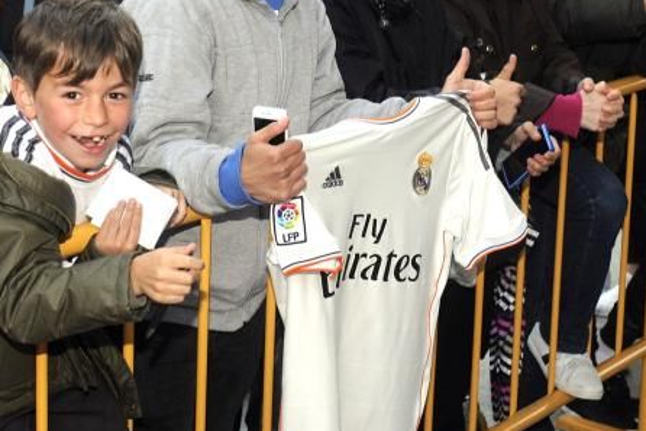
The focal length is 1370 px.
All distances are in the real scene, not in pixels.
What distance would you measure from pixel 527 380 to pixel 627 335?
0.82m

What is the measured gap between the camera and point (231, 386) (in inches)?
129

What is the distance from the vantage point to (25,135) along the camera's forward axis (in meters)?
2.65

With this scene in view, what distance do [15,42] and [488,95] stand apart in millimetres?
1266

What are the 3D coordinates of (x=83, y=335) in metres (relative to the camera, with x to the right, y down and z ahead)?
(-0.47, 0.23, 2.73)

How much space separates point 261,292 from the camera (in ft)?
10.5

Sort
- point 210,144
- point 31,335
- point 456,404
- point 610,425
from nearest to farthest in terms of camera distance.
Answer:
point 31,335 → point 210,144 → point 456,404 → point 610,425

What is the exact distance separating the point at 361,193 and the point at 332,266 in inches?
10.2

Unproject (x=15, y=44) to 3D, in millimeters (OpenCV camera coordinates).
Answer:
(-609, -339, 2729)

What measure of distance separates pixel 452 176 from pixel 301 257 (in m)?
0.60

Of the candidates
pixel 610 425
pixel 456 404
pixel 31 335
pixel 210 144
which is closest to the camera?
pixel 31 335

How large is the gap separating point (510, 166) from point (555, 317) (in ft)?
1.86

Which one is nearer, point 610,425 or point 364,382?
point 364,382

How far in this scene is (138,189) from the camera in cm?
269

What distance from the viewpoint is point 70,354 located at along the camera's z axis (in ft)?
8.86

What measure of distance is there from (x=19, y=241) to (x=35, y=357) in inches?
11.0

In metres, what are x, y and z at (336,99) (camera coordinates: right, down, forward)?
(0.03, -0.28, 3.36)

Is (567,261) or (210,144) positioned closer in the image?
(210,144)

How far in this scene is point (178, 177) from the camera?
287 cm

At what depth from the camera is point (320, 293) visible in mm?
3074

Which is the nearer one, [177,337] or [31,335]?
[31,335]

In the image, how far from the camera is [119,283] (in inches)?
95.8

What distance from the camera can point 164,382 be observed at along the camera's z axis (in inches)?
124
